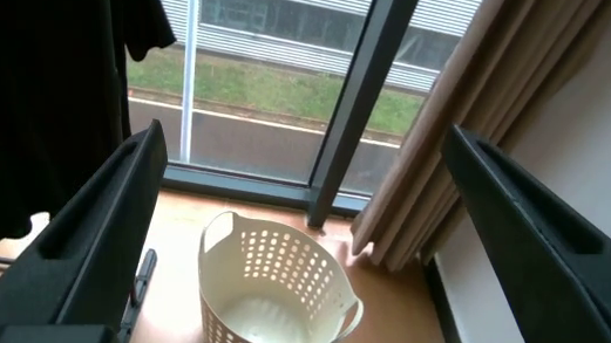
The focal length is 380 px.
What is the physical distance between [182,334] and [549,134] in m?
0.791

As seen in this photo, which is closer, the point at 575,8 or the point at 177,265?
the point at 575,8

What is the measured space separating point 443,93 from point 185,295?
26.15 inches

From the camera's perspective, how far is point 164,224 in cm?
91.1

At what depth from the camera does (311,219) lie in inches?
38.33

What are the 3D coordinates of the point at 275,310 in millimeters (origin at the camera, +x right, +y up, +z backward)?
(-68, -295, -807)

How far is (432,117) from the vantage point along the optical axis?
2.405ft

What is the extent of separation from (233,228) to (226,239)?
2.4 centimetres

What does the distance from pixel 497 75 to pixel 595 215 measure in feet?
0.887

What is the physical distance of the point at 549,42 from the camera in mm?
634

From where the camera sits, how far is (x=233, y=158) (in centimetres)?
103.0

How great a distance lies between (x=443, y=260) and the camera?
2.989 ft

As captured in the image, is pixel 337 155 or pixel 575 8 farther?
pixel 337 155

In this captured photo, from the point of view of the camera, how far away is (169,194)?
0.982 metres

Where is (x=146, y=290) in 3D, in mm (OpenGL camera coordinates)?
(-341, -255, -785)

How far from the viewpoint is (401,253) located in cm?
88.9

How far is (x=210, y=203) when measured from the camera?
39.05 inches

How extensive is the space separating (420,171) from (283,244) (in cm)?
31.7

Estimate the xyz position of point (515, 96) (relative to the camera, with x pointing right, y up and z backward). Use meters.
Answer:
(0.371, 0.134, -0.695)

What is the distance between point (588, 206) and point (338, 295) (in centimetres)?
42.8
